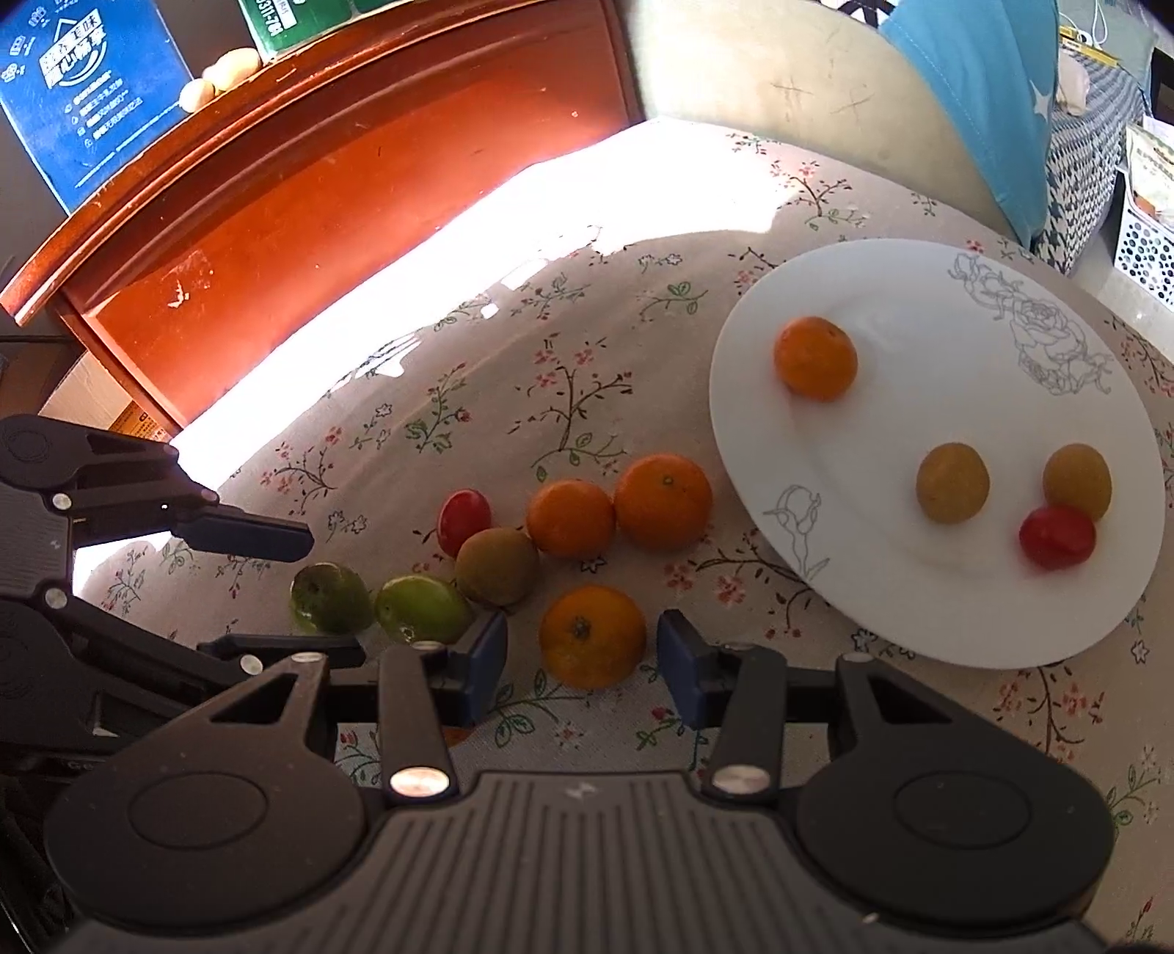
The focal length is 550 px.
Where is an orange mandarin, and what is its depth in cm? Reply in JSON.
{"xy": [593, 635], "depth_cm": 14.8}
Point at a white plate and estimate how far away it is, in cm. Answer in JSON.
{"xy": [947, 632], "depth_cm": 13.1}
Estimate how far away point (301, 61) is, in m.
0.206
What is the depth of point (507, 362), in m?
0.252
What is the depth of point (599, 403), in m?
0.225
